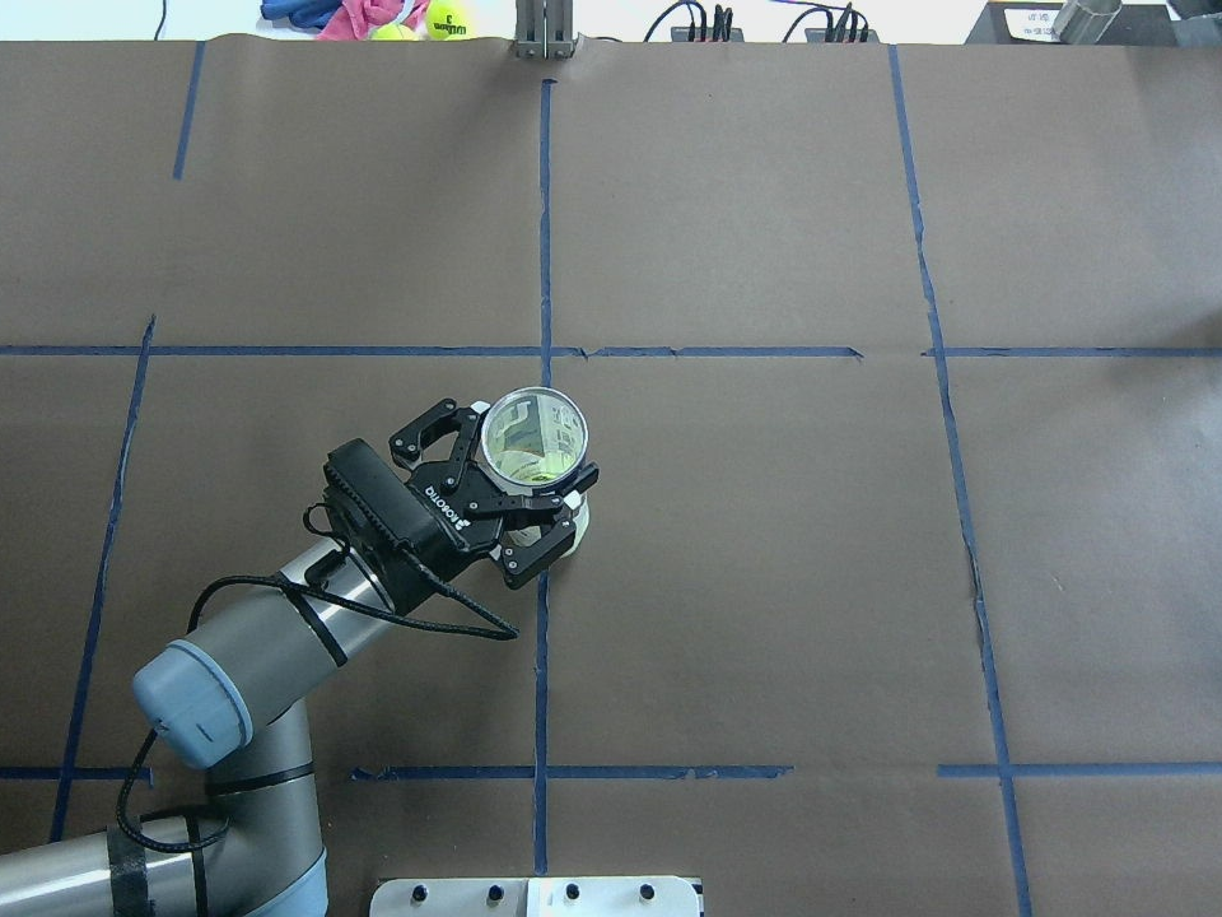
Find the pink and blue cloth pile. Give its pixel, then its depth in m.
(332, 19), 1.165 m
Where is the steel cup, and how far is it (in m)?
(1078, 22), 1.079 m
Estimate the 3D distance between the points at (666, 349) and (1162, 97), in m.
0.669
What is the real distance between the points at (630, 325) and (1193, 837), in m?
0.663
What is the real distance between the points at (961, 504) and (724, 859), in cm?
39.4
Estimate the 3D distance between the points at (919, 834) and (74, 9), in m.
1.401
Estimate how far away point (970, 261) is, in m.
0.939
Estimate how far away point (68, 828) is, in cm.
73.4
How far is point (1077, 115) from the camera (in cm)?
101.6
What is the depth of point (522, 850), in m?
0.735
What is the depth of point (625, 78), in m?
1.026
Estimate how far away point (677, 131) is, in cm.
99.6
